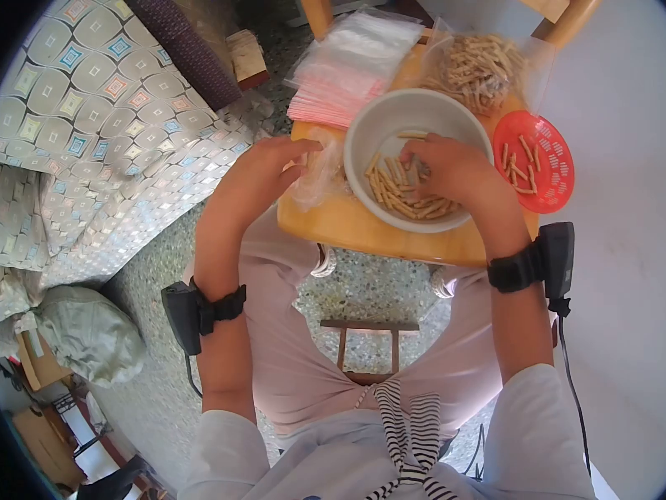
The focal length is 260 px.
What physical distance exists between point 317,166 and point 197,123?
0.859ft

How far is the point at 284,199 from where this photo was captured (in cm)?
38.3

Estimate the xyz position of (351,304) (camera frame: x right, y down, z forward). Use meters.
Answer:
(0.058, 0.178, 0.823)

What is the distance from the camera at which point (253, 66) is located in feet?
1.157

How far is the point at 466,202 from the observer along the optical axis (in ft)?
0.722

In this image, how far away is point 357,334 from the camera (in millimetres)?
811

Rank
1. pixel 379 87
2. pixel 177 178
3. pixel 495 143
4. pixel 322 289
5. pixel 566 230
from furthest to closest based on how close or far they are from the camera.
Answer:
pixel 322 289 > pixel 177 178 > pixel 379 87 > pixel 495 143 > pixel 566 230

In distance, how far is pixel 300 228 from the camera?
38.3 centimetres

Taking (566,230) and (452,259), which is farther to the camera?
(452,259)

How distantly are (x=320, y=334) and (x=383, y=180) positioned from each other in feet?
2.088

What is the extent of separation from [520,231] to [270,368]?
36.8 centimetres

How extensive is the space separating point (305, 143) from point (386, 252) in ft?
0.619

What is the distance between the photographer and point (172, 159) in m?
0.486

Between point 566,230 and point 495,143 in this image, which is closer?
point 566,230

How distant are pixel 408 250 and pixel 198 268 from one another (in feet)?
0.909

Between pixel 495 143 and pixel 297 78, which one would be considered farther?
pixel 297 78

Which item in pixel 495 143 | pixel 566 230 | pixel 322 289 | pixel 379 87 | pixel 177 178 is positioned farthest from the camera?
pixel 322 289

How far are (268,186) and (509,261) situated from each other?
250 mm

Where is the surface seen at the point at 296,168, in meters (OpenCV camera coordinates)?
(-0.047, -0.101, 0.308)

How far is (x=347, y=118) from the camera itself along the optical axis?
1.106 feet

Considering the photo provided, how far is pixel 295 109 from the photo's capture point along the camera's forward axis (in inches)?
13.69

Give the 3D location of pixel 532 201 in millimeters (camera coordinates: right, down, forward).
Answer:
(298, -73, 294)

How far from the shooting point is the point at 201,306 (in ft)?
0.714
